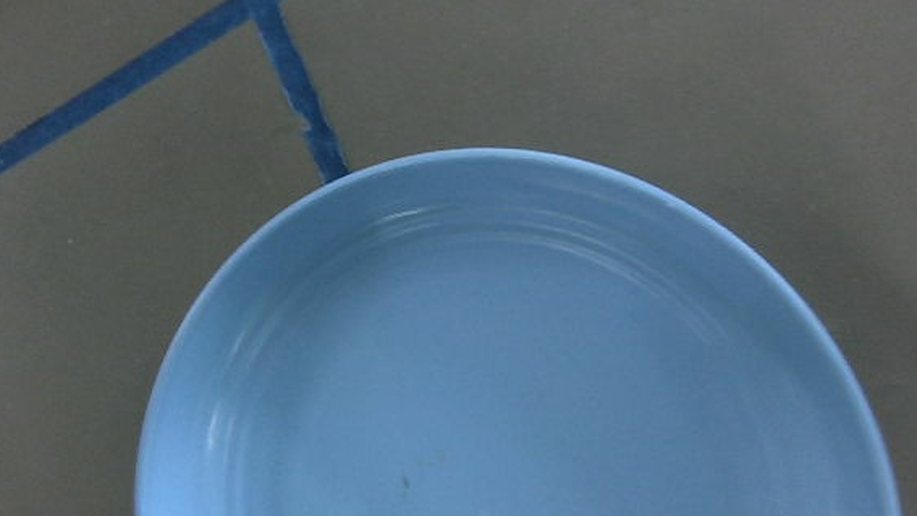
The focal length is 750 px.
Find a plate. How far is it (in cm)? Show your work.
Position in the image: (495, 384)
Edges: (146, 422), (874, 422)
Span in the image = 874 − 146 = 728 px
Real span ≈ 19.2 cm
Depth = focal length × real span / span in the image = 750 × 19.2 / 728 = 19.8 cm
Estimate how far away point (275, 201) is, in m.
0.239
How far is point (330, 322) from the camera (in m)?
0.225
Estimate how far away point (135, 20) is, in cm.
25.3
